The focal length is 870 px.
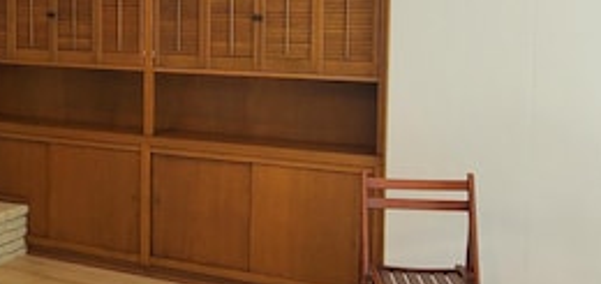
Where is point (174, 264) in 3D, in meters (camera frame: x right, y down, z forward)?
(-0.65, 0.63, 4.44)

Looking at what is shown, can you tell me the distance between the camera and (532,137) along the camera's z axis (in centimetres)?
372

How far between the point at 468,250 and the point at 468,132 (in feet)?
1.82

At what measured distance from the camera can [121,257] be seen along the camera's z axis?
4535 millimetres

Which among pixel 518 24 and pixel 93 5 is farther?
pixel 93 5

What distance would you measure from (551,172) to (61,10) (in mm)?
2530

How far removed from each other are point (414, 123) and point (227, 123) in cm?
114

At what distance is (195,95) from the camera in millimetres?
4680

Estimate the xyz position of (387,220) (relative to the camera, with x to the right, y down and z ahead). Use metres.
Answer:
(0.37, 0.34, 3.98)

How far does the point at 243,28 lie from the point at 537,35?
4.32 ft

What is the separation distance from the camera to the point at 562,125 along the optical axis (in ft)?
12.0

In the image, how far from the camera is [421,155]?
12.8 feet

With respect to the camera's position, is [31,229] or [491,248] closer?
[491,248]

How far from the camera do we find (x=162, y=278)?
176 inches

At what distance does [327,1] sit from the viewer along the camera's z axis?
4.02 meters

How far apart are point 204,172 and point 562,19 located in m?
1.77

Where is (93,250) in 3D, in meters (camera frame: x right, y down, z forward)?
(-1.11, 0.59, 4.58)

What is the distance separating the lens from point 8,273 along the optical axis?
4.39m

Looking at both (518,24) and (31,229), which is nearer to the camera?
(518,24)

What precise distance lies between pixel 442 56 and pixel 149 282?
1.84m

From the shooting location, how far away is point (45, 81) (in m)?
4.91
